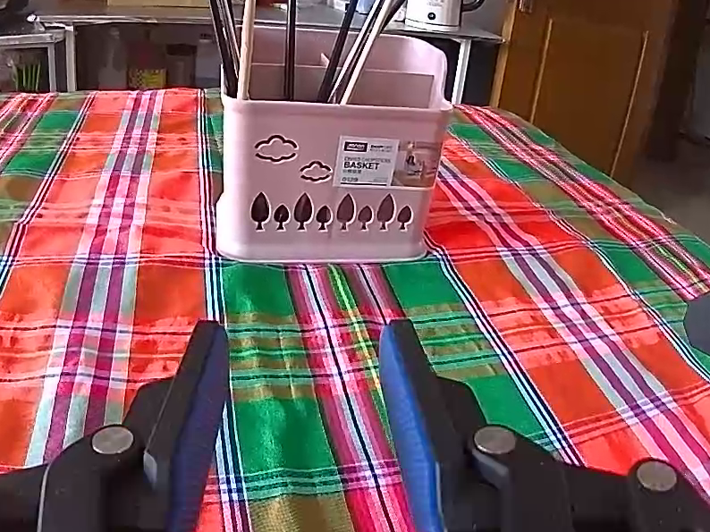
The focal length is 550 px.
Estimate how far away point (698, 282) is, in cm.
36.8
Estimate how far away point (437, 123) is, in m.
0.34
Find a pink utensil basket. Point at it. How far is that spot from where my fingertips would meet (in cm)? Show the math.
Where the fingertips would meet: at (307, 336), depth: about 13.1 cm
Pink utensil basket: at (322, 182), depth: about 35.0 cm
Forward = object depth - fingertip depth = 35.0 - 13.1 = 21.9 cm
Right of the fingertips: about 0.9 cm
Down from the fingertips: about -4.1 cm
Total distance = sqrt(forward^2 + right^2 + down^2) = sqrt(21.9^2 + 0.9^2 + (-4.1)^2) = 22.3 cm
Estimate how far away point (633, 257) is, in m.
0.40
